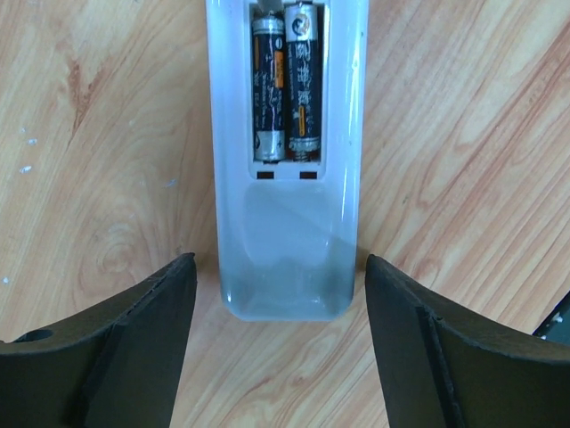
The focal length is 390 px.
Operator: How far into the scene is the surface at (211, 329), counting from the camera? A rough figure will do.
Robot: About 0.16 m
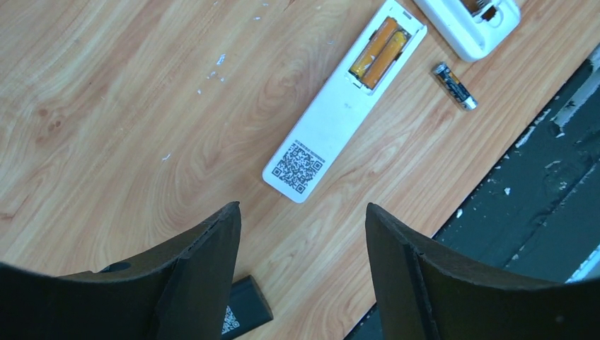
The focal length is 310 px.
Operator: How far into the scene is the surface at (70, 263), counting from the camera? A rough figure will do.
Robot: About 0.22 m
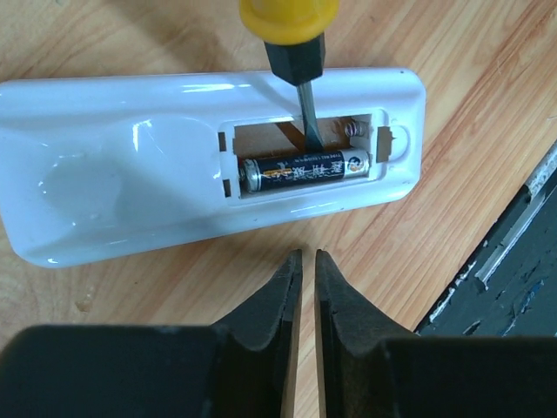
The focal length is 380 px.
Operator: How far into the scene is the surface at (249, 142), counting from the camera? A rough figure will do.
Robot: About 0.12 m
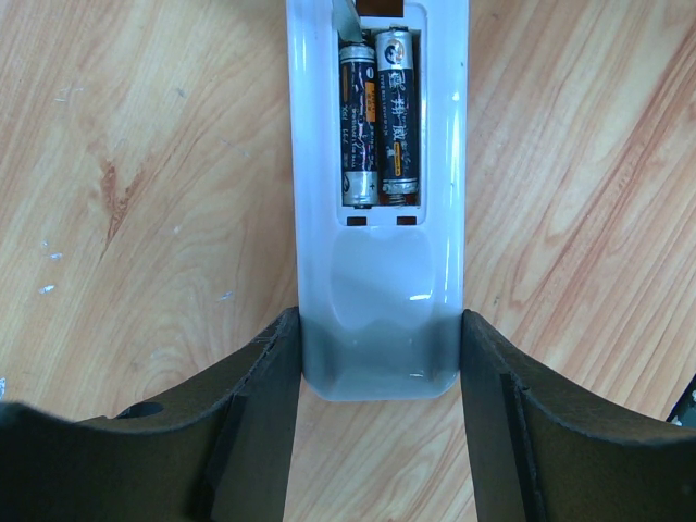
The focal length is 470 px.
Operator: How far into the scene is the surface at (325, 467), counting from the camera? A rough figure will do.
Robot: About 0.16 m
